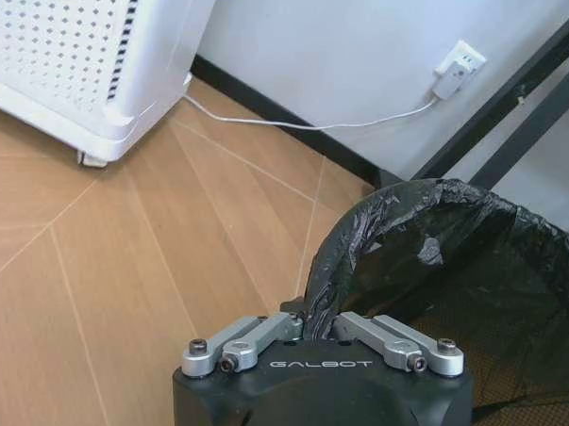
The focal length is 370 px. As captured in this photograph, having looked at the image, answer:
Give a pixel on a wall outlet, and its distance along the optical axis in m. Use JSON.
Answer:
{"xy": [466, 57], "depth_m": 0.879}

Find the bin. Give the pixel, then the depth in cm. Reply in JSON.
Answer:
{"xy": [459, 265], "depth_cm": 28.2}

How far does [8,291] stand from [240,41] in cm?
77.1

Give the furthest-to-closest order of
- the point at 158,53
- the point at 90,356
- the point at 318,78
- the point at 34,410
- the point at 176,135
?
the point at 318,78, the point at 176,135, the point at 158,53, the point at 90,356, the point at 34,410

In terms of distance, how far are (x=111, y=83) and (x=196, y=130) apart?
1.172ft

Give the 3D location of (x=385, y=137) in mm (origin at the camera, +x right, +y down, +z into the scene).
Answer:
(282, -212, 1040)

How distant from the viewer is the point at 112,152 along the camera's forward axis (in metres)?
0.593

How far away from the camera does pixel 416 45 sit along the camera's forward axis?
89.0 cm

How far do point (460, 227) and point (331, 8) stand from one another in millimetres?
780

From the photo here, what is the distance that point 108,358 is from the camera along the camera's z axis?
465mm

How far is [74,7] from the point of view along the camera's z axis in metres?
0.459

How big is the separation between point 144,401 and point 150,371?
0.036 meters

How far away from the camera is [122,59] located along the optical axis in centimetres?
50.5

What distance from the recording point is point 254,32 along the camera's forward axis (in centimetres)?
94.3

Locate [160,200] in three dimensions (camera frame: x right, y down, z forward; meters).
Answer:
(-0.225, -0.023, 0.680)

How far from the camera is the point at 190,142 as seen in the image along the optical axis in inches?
32.73

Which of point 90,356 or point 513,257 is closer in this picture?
point 513,257

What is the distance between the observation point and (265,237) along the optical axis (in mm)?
751

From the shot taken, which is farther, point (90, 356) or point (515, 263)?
point (90, 356)
